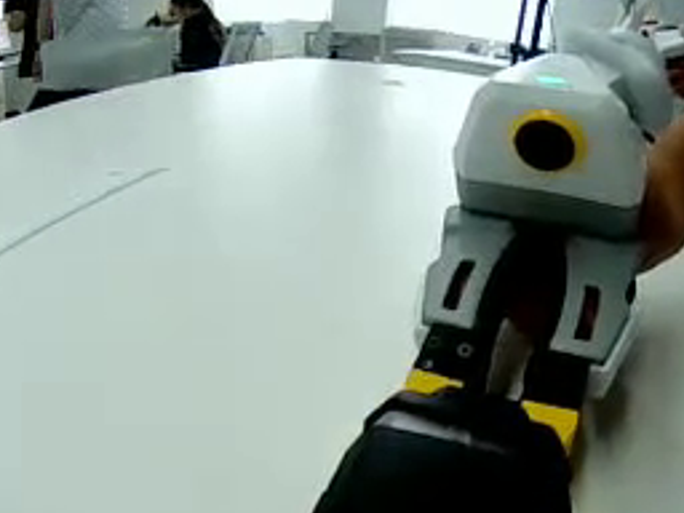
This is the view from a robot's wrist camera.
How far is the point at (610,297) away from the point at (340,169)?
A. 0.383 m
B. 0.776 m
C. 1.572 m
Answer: A
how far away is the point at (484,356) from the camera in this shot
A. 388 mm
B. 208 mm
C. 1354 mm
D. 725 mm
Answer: B
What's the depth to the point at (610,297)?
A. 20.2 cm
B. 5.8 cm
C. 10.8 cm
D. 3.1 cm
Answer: A
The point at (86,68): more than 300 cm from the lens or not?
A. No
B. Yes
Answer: A
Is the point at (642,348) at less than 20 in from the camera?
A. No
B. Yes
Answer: B
